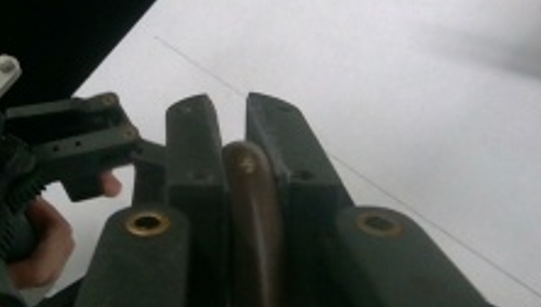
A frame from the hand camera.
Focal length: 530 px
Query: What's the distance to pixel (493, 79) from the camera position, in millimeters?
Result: roughly 286 millimeters
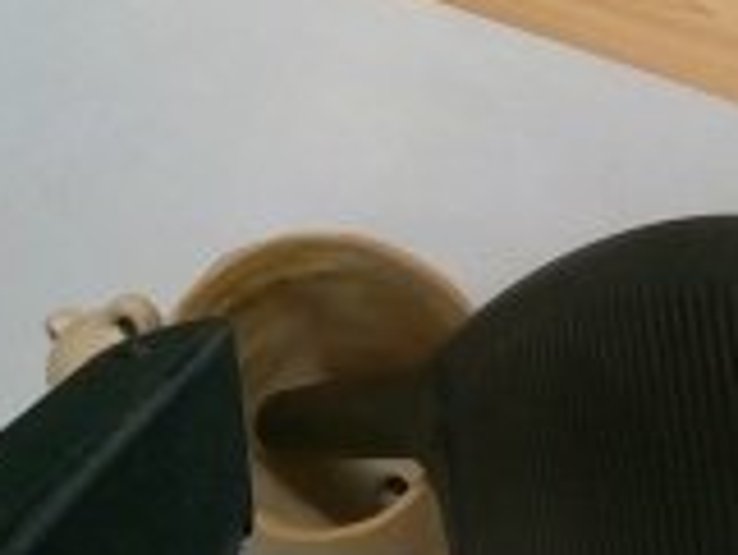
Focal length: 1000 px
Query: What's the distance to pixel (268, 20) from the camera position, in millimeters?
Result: roughly 402 millimeters
